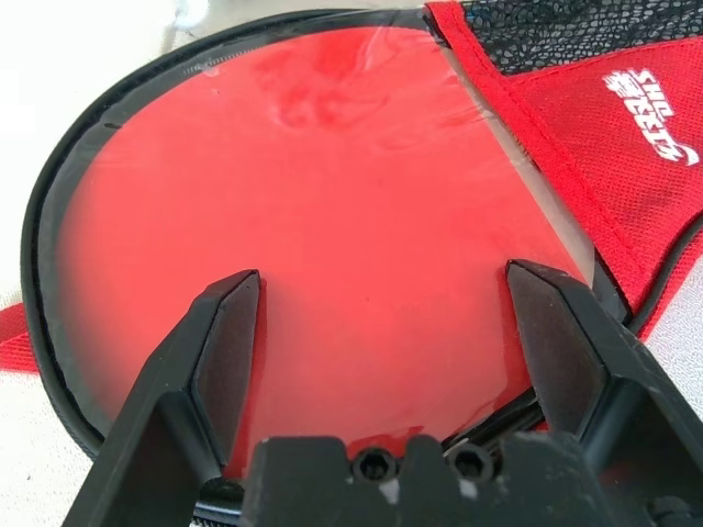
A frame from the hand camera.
Of the point at (x=669, y=363) and the point at (x=524, y=63), the one sitting further away is the point at (x=524, y=63).
When the point at (x=26, y=259) and the point at (x=170, y=145) are compared by distance to the camera, the closer is the point at (x=26, y=259).
From the viewpoint of this photo, the red paddle-shaped fabric case at (x=648, y=110) is 0.143 m away.
The estimated depth of the point at (x=616, y=248) from the camera is 0.128 m.
Along the camera's viewing axis, the point at (x=92, y=347) is 0.120 m out.
The point at (x=393, y=197) appears at a camera distance of 0.140 m.
